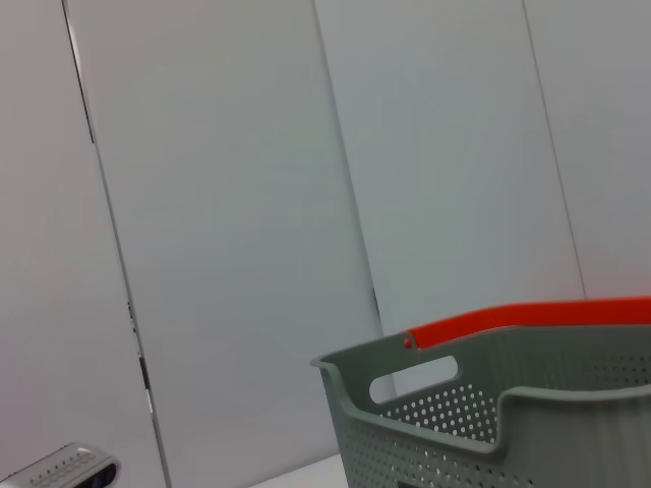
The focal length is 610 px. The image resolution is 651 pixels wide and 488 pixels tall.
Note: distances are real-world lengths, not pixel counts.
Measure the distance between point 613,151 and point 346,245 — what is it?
0.462 m

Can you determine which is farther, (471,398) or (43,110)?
(43,110)

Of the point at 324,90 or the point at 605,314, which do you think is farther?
the point at 324,90

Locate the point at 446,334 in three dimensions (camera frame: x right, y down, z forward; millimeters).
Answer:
(125, 98, 678)

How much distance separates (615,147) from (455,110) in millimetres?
223

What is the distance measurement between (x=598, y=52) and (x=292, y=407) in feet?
2.028

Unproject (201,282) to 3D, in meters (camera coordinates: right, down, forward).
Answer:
(-0.185, 0.051, 0.876)

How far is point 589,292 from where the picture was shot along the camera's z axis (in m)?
0.644

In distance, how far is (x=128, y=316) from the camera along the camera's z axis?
834 millimetres

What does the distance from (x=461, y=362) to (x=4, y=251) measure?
0.576 m

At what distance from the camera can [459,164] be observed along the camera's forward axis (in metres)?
0.769

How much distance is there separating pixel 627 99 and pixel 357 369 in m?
0.359

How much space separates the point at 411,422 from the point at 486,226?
0.839ft

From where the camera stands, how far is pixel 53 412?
31.05 inches

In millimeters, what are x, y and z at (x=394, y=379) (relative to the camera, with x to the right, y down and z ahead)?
(100, 214, 990)

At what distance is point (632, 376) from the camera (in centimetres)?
57.0

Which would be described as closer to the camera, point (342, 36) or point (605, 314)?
point (605, 314)

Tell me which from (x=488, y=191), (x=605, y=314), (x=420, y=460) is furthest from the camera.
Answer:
(x=488, y=191)

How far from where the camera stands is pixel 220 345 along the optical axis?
87.9 cm

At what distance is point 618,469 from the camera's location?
30.0cm

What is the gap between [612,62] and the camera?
571 millimetres

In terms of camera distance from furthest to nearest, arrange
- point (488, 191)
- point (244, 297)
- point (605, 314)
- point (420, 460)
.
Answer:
1. point (244, 297)
2. point (488, 191)
3. point (605, 314)
4. point (420, 460)

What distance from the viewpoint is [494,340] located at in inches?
26.91
